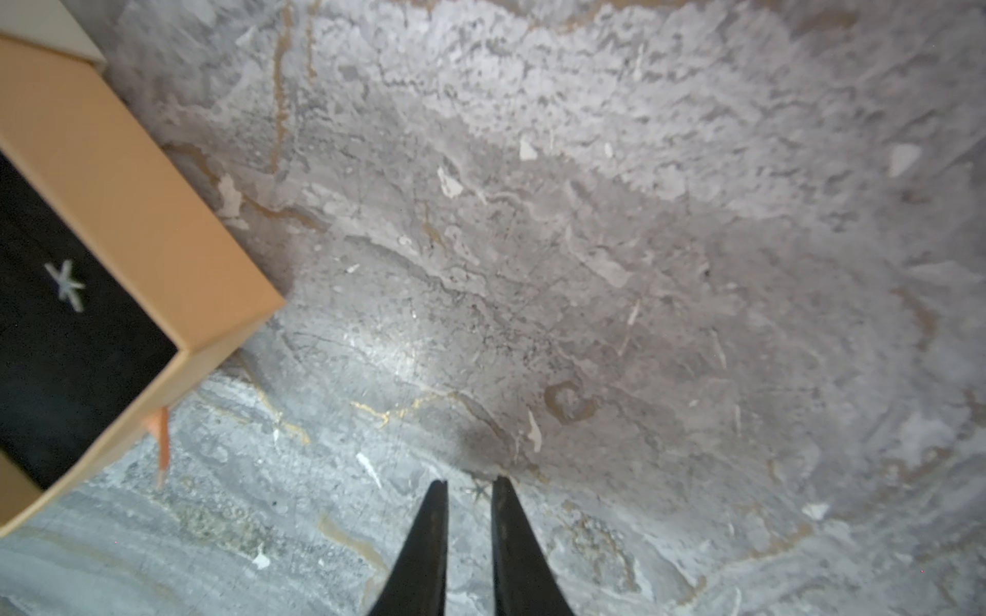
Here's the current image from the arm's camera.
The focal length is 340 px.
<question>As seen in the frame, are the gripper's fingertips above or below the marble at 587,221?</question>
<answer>below</answer>
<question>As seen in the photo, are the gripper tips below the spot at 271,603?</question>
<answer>no</answer>
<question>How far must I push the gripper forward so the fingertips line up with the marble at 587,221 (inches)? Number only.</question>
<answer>0.8</answer>
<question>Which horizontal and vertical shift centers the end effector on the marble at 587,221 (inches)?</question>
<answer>right by 1.1 / up by 2.7</answer>
